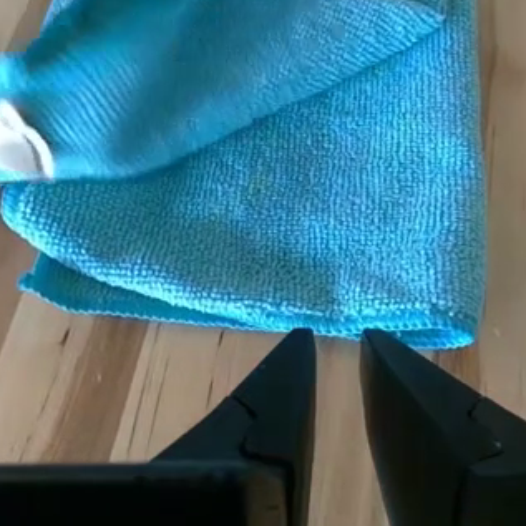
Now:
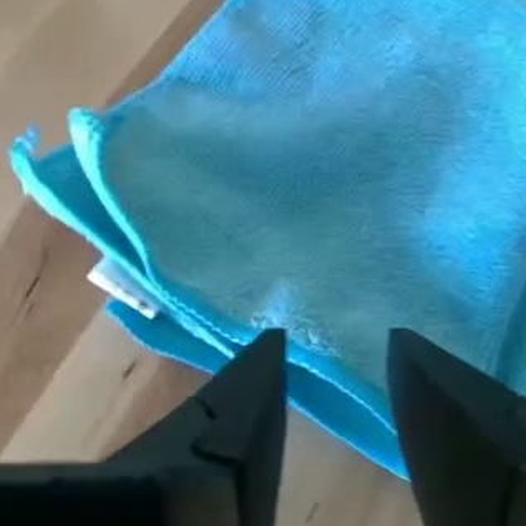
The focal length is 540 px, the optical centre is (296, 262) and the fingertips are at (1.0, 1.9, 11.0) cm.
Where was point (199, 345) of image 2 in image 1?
[127, 297]
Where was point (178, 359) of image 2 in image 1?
[106, 313]
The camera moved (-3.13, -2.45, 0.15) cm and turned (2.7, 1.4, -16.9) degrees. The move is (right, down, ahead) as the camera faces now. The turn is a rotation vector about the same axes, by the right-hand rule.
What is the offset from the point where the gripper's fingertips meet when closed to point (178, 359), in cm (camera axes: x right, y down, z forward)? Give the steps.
Match in image 1: (106, 313)
Lens distortion: small
With the camera's turn undone = (106, 313) rotated by (-2.7, -1.4, 16.9) degrees = (80, 279)
Parallax in x = 80 - 178 = -98 px
Pixels from centre = 80 - 296 = -216 px
Depth = (focal length * move right - pixels from centre * move ahead) / parallax = (540 * (-3.13) - (-216) * 0.15) / (-98) = (-1690.2 - (-32.4)) / (-98) = -1657.8 / (-98) = 16.9 cm
Right of the camera = (x - centre x) * depth / focal length = (178 - 296) * 16.9 / 540 = -3.7 cm
Down from the camera = (y - centre y) * depth / focal length = (359 - 262) * 16.9 / 540 = 3.0 cm
Offset = (right, down, depth) - fingertips = (-3.7, 3.0, 16.9) - (1.0, 1.9, 11.0) = (-4.7, 1.1, 5.9) cm
Would the fingertips close on that exact spot? no
